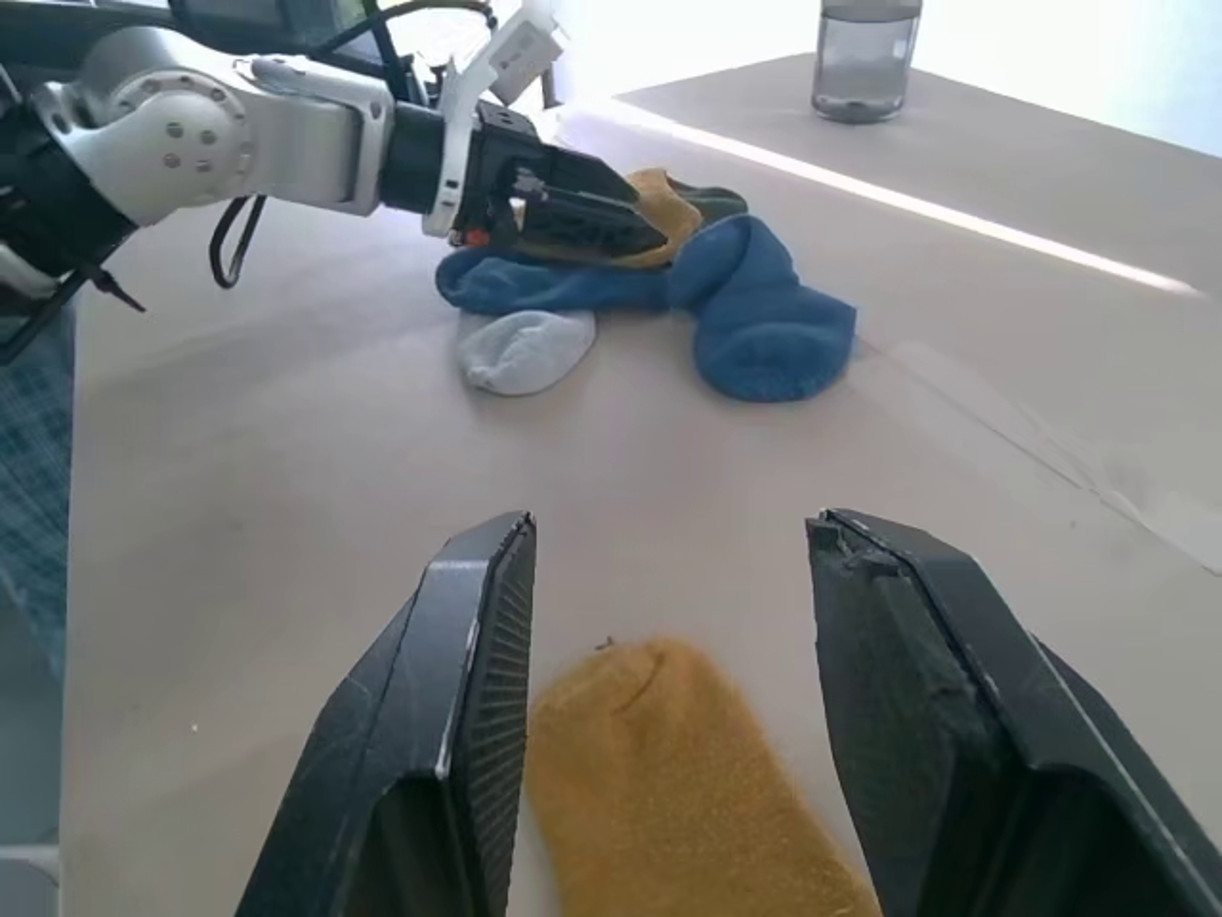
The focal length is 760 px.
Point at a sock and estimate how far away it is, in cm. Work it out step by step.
Pixel: (524, 352)
Opposite edges: (457, 353), (585, 353)
Apparent span = 585 - 457 = 128 px
Real span ~ 6.8 cm
Distance = focal length * real span / apparent span = 760 * 6.8 / 128 = 40.4 cm
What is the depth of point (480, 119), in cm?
35.4
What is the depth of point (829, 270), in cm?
46.1
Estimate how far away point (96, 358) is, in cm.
43.9
